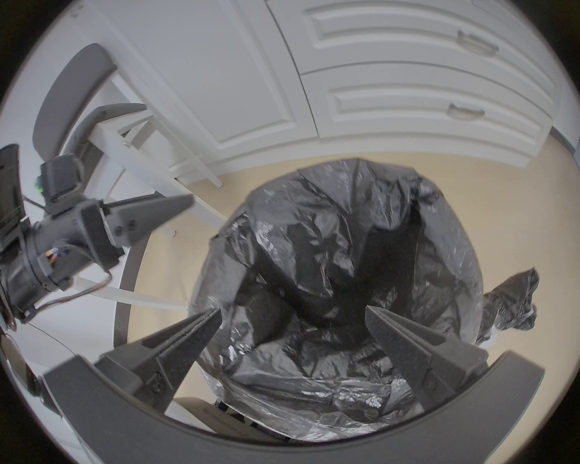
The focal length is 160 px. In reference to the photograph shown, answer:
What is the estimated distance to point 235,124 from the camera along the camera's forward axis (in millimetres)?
399

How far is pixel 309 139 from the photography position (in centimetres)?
42.1

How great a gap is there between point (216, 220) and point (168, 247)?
53.5 cm

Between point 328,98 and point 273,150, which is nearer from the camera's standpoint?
point 328,98

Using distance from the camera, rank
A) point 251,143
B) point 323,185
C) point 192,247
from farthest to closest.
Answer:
point 192,247 > point 251,143 > point 323,185

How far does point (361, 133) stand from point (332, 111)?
0.104 metres

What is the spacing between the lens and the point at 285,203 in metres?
0.144

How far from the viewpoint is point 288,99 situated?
31.1 centimetres

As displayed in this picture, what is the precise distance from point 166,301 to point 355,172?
562 millimetres

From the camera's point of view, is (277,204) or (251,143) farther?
(251,143)

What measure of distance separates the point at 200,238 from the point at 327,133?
0.555 m

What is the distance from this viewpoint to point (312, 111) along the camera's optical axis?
33.1 centimetres

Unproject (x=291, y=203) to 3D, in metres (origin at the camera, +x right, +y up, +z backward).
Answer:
(0.002, 0.027, -0.144)

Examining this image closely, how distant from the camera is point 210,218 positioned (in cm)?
28.7

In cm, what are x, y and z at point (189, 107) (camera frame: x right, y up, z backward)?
(-30.0, 37.3, -33.5)

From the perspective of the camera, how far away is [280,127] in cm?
39.4

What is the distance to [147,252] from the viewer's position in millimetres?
696

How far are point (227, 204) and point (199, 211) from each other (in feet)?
1.049

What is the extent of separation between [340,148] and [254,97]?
11.18 inches

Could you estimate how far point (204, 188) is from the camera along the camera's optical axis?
68.2cm

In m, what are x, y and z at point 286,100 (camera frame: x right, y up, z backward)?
(-0.008, 0.323, -0.315)

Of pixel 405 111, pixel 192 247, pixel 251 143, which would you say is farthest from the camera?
pixel 192 247

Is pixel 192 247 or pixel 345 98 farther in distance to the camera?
pixel 192 247
